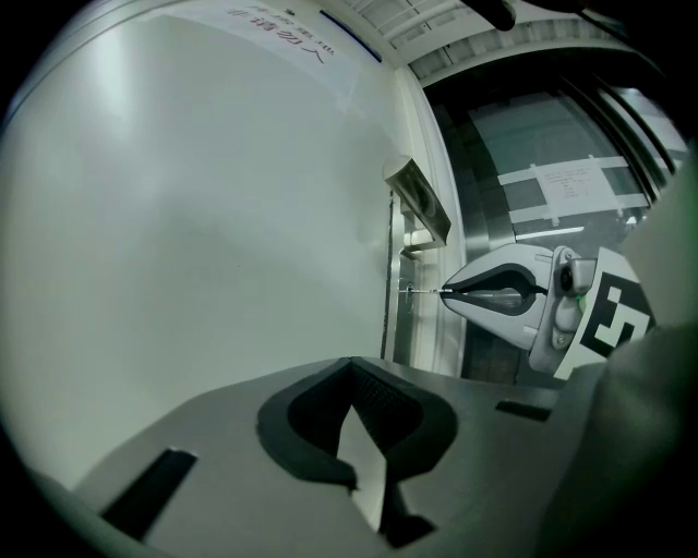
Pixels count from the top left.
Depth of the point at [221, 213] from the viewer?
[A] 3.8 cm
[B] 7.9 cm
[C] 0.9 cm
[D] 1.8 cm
B
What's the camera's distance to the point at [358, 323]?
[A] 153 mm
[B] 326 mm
A
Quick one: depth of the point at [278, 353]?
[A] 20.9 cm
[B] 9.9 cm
B
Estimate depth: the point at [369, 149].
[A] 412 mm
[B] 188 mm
B
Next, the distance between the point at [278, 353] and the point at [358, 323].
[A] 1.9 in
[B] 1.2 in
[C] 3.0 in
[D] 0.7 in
C
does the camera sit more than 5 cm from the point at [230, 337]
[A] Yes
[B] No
A
